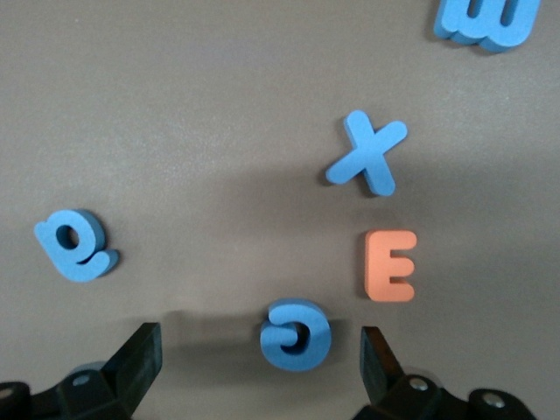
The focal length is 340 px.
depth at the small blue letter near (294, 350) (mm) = 157
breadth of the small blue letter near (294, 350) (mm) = 31
